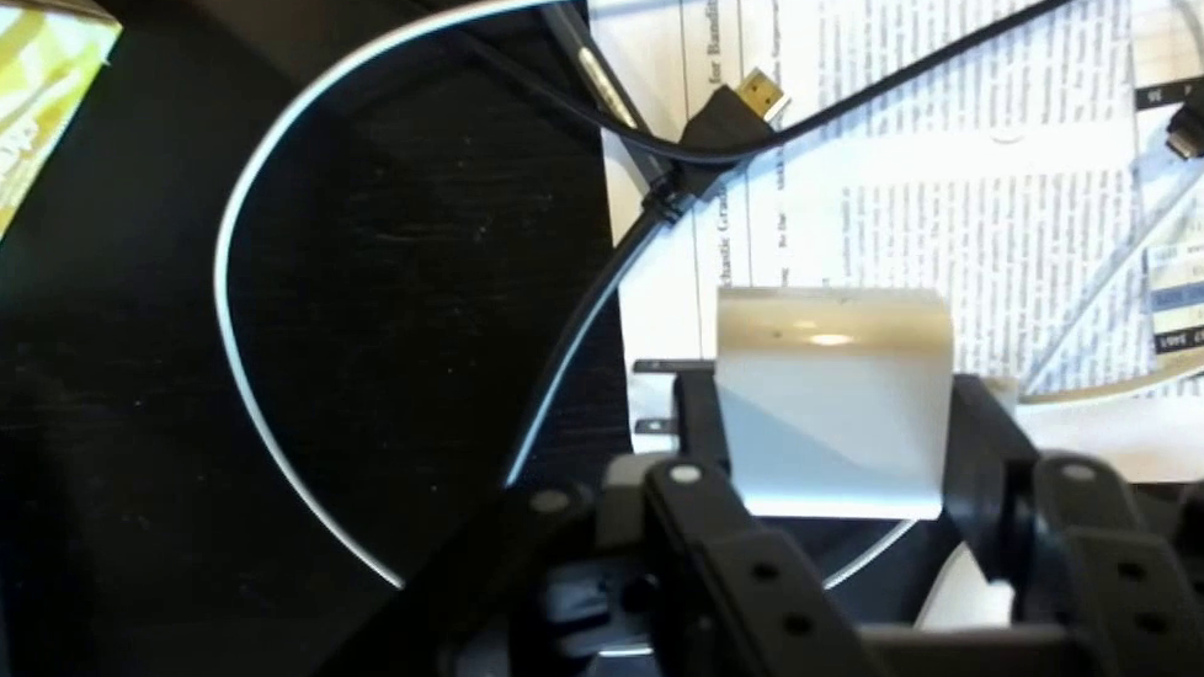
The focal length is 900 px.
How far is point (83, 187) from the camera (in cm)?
27.7
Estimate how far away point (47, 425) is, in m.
0.299
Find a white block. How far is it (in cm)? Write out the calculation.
Position in the image: (834, 406)
Opposite edges: (719, 400), (949, 405)
Size in the image = sqrt((949 - 719)^2 + (405 - 400)^2) = 230 px
True size ≈ 4.1 cm
Distance from the camera = focal length * true size / size in the image = 900 * 4.1 / 230 = 16.0 cm
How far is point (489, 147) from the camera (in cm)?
26.6
